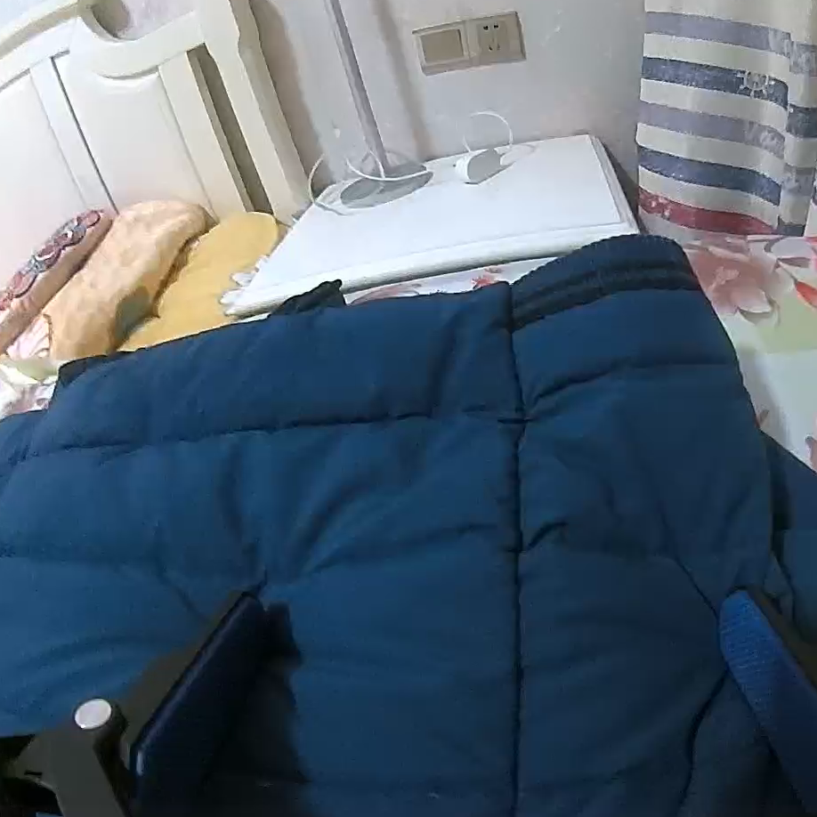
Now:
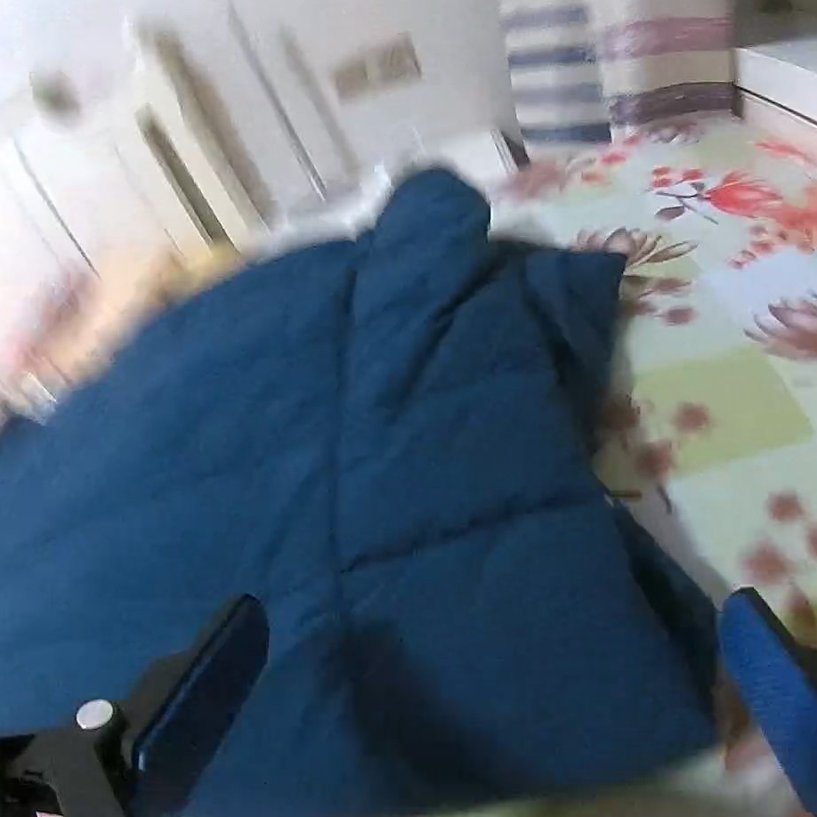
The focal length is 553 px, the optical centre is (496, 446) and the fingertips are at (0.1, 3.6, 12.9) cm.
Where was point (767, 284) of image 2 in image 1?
out of view
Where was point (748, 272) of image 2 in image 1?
out of view
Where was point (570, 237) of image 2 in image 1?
[807, 415]
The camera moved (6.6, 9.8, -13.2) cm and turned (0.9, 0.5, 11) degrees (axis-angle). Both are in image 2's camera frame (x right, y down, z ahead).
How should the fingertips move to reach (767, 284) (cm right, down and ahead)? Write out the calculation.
In image 1: out of view, so can't triangulate
Depth by eye: about 23.8 cm
Right of the camera: about 13.2 cm
Down from the camera: about -7.9 cm
From the fingertips = (right, down, depth) - fingertips = (13.2, -7.9, 23.8) - (0.1, 3.6, 12.9) = (13.1, -11.5, 10.9) cm
Would closing now pinch that exact spot? no
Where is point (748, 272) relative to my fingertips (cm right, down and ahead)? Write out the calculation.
In image 1: out of view, so can't triangulate
Depth by eye: about 24.7 cm
Right of the camera: about 12.6 cm
Down from the camera: about -8.7 cm
From the fingertips = (right, down, depth) - fingertips = (12.6, -8.7, 24.7) - (0.1, 3.6, 12.9) = (12.5, -12.3, 11.8) cm
Would closing now pinch that exact spot? no
